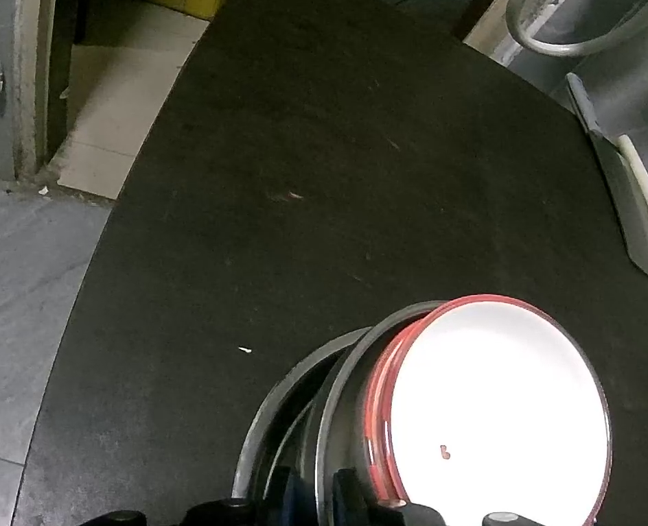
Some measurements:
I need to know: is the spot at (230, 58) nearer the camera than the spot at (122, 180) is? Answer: yep
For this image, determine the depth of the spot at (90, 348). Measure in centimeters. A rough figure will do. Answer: around 18cm
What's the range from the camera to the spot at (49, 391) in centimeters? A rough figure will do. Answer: around 17cm
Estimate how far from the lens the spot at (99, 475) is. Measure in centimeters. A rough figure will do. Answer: around 16cm
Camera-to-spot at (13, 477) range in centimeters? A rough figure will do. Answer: around 72cm
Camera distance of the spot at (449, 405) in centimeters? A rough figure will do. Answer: around 13cm
